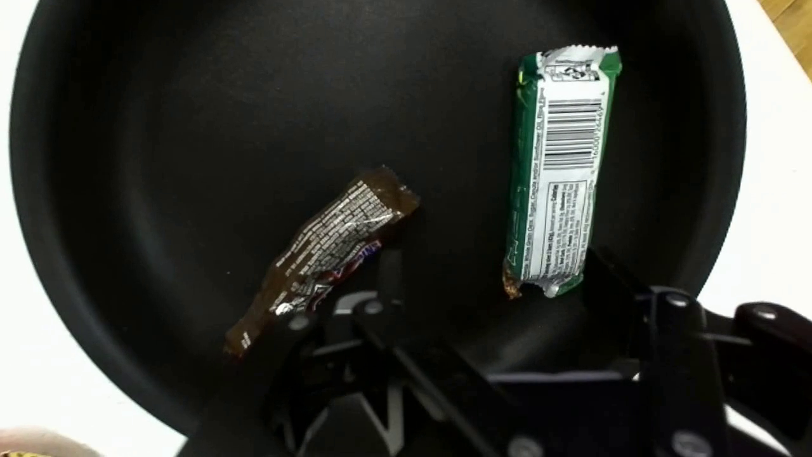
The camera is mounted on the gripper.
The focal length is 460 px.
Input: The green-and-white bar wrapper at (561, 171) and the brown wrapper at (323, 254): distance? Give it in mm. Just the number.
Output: 113
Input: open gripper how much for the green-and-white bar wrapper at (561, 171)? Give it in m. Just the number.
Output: 0.04
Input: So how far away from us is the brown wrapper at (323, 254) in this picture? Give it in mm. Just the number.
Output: 202
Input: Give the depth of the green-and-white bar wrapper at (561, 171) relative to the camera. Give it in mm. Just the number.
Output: 211
